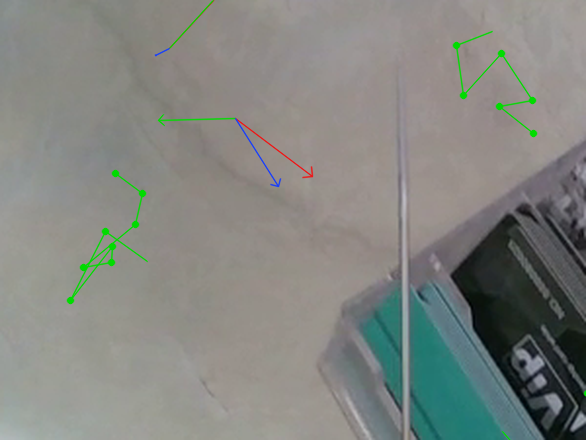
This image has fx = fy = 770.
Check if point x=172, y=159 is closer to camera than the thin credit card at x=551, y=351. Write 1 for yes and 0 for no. 0
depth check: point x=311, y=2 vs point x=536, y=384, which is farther Point x=311, y=2 is the more distant one.
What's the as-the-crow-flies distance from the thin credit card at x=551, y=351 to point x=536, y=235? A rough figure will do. Estimated: 0.03m.
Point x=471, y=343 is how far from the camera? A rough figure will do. It's about 0.22m away.
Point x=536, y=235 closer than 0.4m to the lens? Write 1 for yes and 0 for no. 1
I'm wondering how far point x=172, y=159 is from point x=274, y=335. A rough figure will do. About 0.09m, straight-line.
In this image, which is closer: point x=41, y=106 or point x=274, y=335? Going with point x=274, y=335.
